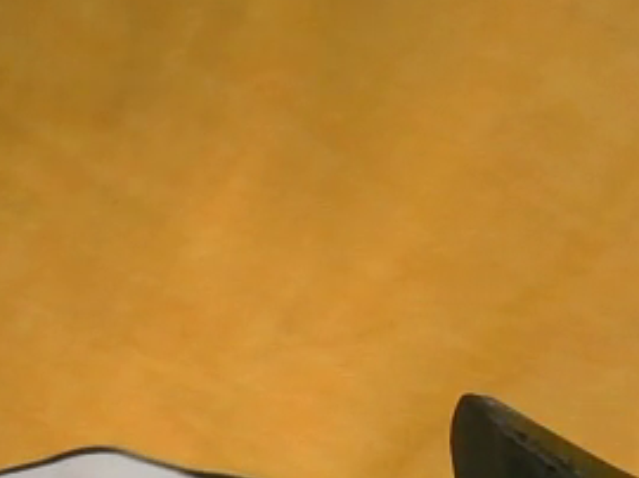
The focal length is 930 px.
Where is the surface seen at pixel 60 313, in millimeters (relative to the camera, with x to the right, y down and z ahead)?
(-67, 19, 232)

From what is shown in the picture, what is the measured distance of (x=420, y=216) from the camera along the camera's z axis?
0.824ft

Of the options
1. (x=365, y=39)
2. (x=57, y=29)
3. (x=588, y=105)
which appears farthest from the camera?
(x=588, y=105)

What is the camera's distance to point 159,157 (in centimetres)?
22.3

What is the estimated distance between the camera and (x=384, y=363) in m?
0.268

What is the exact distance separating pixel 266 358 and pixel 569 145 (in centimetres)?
9.7

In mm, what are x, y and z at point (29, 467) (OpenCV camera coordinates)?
(-81, 64, 249)

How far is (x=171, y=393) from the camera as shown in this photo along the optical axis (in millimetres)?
252

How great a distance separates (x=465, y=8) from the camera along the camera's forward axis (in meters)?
0.231

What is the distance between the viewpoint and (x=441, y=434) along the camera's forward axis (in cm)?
28.5

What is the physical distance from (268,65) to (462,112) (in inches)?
2.06

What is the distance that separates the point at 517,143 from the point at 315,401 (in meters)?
0.089

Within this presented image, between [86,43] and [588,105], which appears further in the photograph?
[588,105]

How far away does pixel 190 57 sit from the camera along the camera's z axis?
0.708 ft

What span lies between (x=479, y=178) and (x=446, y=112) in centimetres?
2.2

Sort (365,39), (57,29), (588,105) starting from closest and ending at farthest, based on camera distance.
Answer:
(57,29) → (365,39) → (588,105)

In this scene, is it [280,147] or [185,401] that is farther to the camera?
[185,401]

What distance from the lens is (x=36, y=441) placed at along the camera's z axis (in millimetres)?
246

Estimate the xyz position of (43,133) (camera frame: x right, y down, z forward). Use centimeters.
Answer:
(-6.5, -2.5, 21.2)

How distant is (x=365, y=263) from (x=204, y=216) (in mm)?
47

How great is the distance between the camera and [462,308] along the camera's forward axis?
0.877 feet

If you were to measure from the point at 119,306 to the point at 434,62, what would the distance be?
0.325ft

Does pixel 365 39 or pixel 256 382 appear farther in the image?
pixel 256 382
